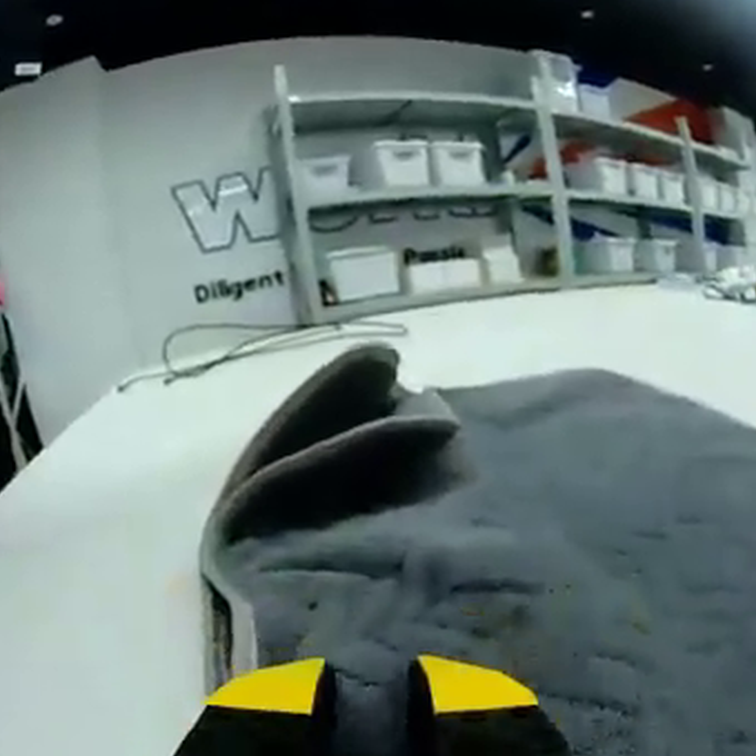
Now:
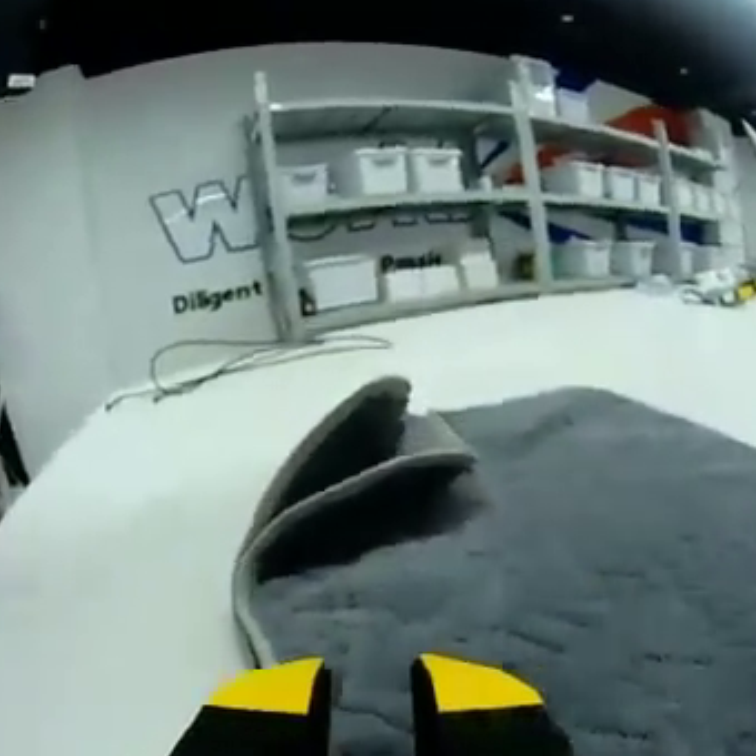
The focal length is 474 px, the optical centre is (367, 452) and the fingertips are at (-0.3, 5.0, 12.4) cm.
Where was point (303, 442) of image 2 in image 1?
[281, 403]
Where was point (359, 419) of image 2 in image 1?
[340, 386]
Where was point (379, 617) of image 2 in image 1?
[353, 579]
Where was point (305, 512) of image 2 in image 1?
[278, 473]
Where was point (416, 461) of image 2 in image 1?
[394, 425]
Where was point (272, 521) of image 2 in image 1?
[245, 481]
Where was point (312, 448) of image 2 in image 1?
[290, 408]
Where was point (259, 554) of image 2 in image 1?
[230, 515]
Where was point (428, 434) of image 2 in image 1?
[417, 407]
